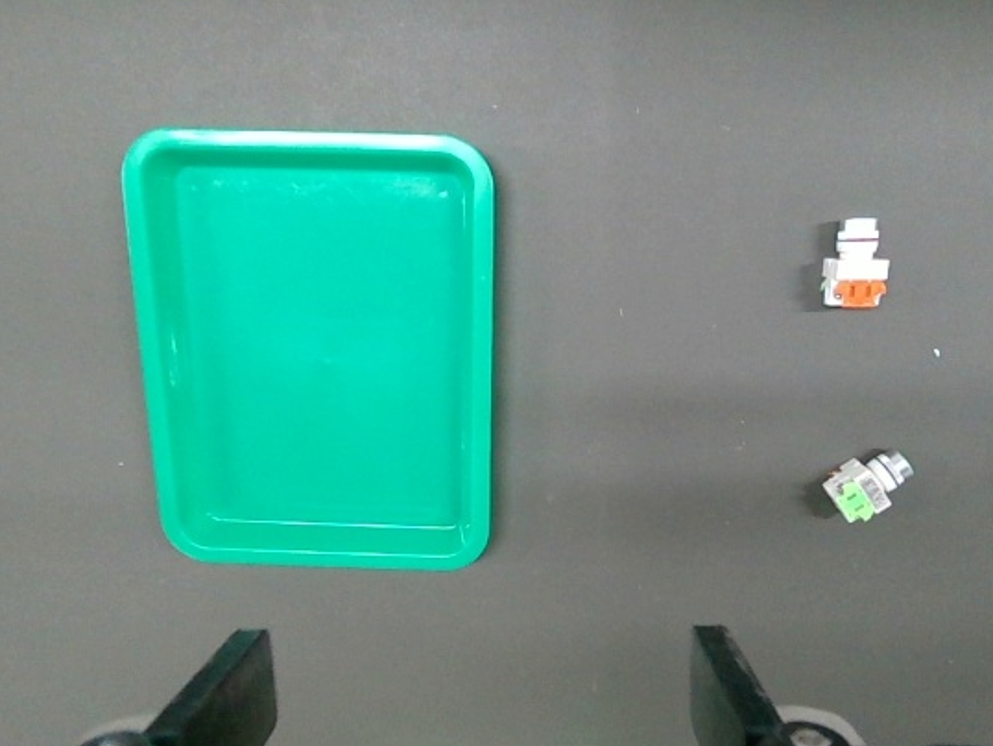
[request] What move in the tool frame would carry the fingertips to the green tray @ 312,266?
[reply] left by 0.155 m, up by 0.133 m, forward by 0.392 m
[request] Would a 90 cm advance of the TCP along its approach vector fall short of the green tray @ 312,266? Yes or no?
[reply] no
